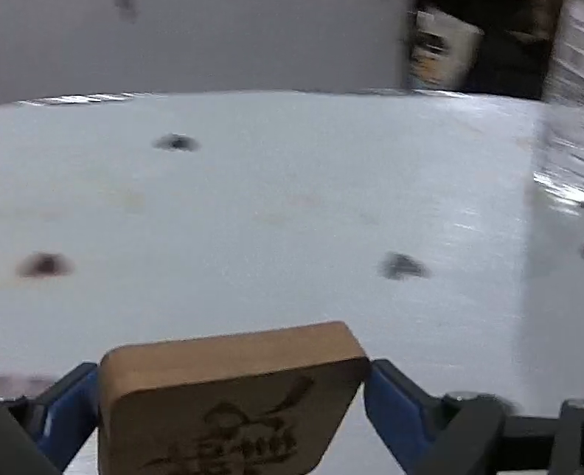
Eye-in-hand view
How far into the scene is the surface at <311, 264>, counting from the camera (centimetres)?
Roughly 35.1 centimetres.
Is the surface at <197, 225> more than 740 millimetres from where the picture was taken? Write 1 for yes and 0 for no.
0
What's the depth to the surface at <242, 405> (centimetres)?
Roughly 11.7 centimetres.
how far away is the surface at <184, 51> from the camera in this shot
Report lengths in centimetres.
Roughly 108.3 centimetres.
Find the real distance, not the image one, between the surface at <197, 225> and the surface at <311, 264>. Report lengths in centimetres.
Roughly 8.5 centimetres.
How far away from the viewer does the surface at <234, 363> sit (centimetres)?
Roughly 11.4 centimetres.
